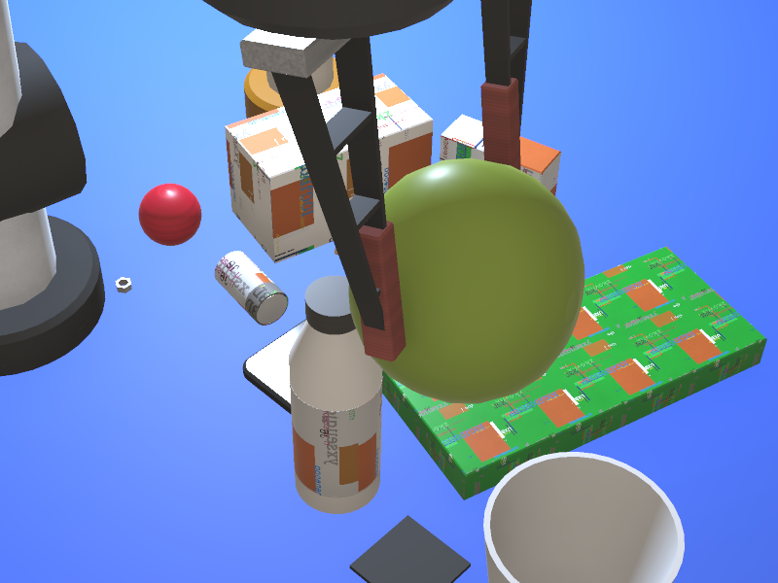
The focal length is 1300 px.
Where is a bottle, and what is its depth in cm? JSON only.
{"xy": [335, 404], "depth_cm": 67.4}
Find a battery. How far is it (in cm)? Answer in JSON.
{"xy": [251, 288], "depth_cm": 83.7}
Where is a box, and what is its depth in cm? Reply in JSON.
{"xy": [599, 378], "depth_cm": 78.6}
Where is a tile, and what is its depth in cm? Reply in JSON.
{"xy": [409, 558], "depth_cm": 71.4}
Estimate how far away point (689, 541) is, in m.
0.729
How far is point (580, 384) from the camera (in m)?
0.782
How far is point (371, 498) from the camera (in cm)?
74.6
